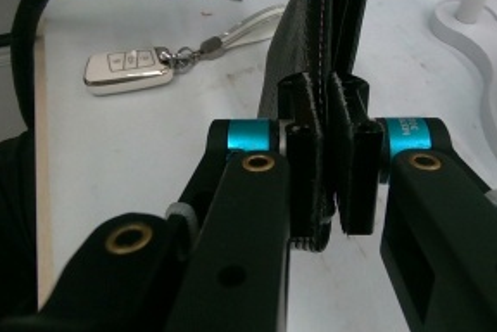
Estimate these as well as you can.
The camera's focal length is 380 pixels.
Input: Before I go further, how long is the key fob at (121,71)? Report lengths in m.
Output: 0.065 m
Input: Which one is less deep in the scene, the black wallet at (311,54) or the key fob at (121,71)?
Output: The black wallet
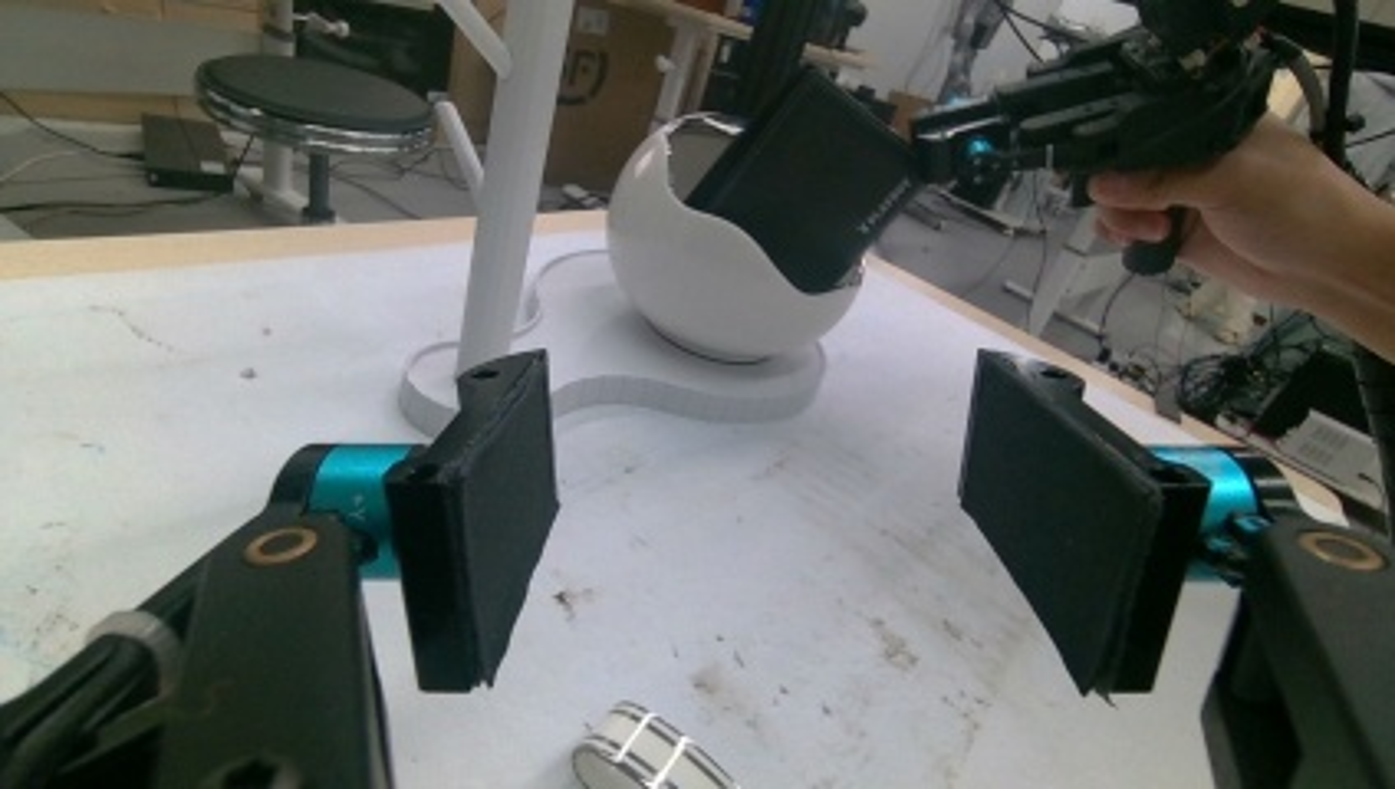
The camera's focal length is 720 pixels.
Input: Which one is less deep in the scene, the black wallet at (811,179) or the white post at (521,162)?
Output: The white post
